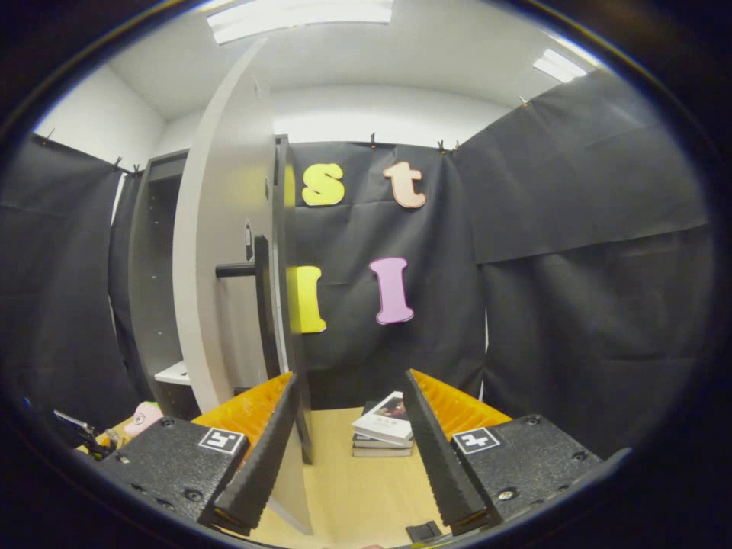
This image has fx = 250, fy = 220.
**How far back is the point at <169, 354> relative to the point at <208, 369>, as seen by the camera?
[A] 0.588 m [B] 0.298 m**
[B] 0.298 m

**please estimate depth for the point at <548, 225>
[A] 3.353 m [B] 1.910 m [C] 1.088 m [D] 0.620 m**
[D] 0.620 m

**depth check: the point at <197, 141> vs the point at <336, 138>, which is farther
[A] the point at <197, 141> [B] the point at <336, 138>**
[B] the point at <336, 138>

